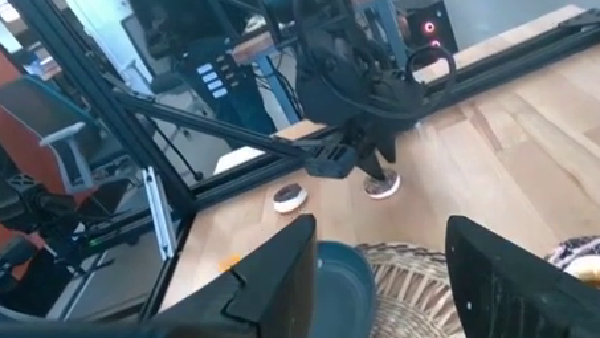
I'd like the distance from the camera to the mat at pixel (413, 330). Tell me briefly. The depth is 35.3 cm.
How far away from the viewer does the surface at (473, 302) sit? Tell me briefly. I'd estimate 8.5 cm.
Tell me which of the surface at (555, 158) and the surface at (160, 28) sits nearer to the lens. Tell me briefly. It's the surface at (555, 158).
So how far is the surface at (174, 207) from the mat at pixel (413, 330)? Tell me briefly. Estimated: 50.6 cm.
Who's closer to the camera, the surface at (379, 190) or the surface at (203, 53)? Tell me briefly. The nearer one is the surface at (379, 190).
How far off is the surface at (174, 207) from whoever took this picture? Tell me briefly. 75.0 cm or so.
